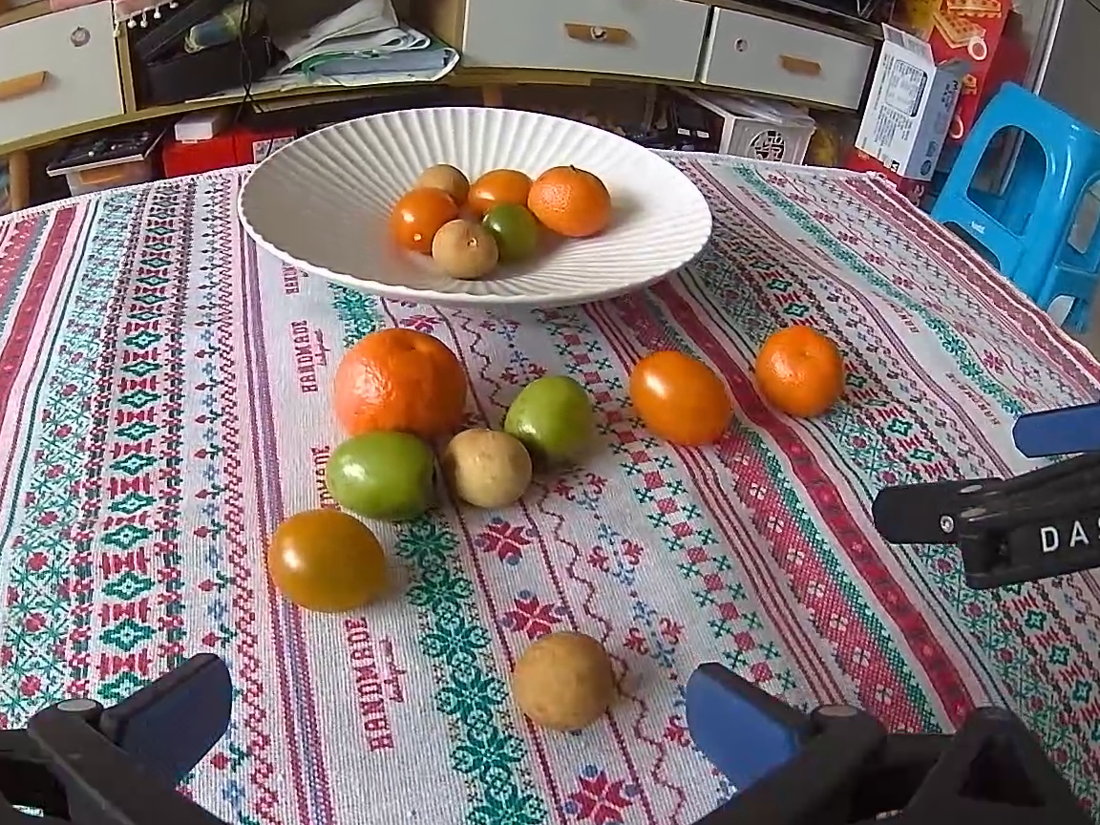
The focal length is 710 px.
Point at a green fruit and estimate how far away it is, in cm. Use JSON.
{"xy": [382, 474], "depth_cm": 20.5}
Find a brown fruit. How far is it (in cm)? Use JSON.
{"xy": [562, 676], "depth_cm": 16.3}
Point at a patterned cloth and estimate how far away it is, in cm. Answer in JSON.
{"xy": [37, 487], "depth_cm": 22.1}
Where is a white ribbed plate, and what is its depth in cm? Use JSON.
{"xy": [318, 202], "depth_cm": 31.1}
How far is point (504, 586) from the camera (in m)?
0.205
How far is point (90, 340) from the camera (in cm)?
27.0
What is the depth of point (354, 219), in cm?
31.5
